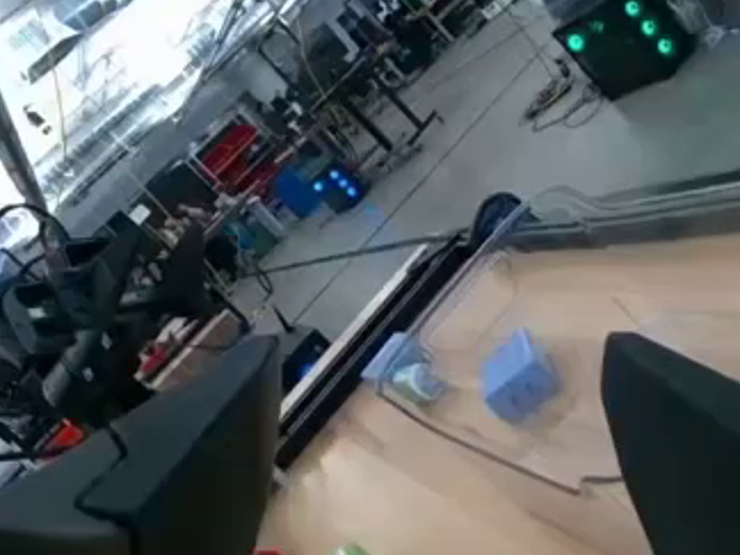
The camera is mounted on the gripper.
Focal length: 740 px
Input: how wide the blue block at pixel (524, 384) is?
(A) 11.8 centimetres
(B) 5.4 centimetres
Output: (B) 5.4 centimetres
